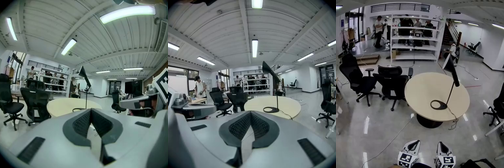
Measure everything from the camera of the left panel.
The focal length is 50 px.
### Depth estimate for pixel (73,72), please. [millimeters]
7874mm

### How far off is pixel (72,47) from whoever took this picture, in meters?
2.188m

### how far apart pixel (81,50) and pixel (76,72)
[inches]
202.8in

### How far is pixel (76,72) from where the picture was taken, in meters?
7.449m

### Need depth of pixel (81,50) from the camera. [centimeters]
240.2cm

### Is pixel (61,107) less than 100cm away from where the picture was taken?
yes

